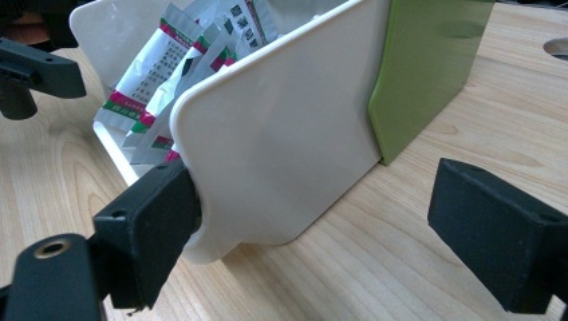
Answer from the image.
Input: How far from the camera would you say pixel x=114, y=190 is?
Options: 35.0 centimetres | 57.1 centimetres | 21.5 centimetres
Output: 21.5 centimetres
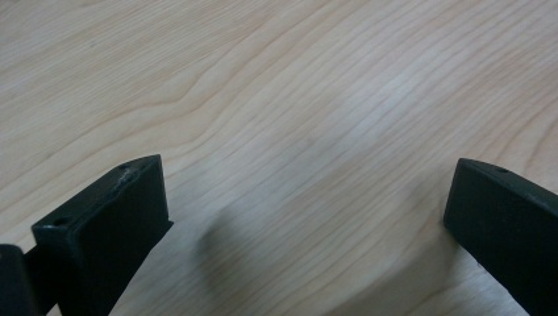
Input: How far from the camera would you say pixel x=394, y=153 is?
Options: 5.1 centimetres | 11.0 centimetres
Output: 11.0 centimetres
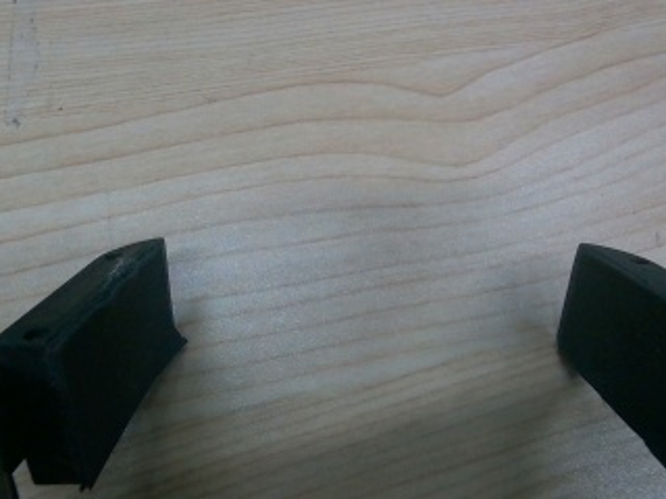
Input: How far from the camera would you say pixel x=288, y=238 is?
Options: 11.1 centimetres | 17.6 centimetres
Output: 11.1 centimetres
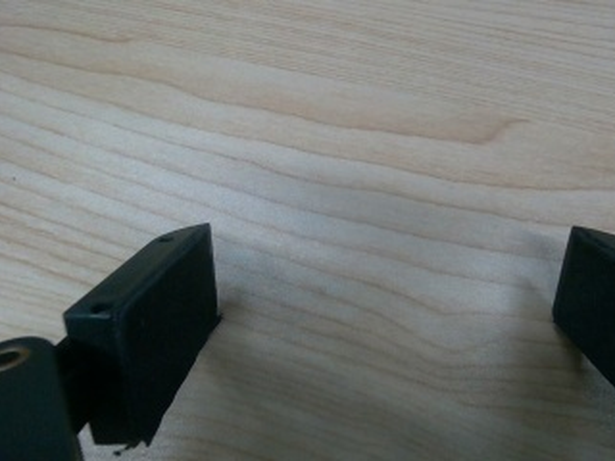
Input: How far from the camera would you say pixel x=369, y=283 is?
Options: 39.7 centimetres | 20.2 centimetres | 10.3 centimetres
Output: 10.3 centimetres
